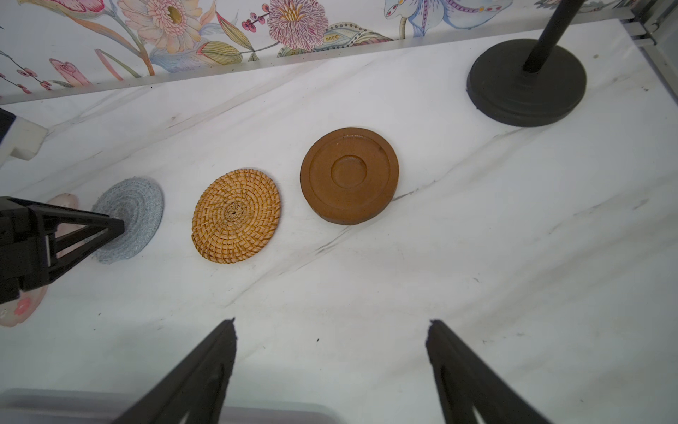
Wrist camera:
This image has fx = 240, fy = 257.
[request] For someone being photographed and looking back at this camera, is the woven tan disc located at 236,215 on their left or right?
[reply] right
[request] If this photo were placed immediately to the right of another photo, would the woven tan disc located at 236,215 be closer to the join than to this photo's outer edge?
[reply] yes
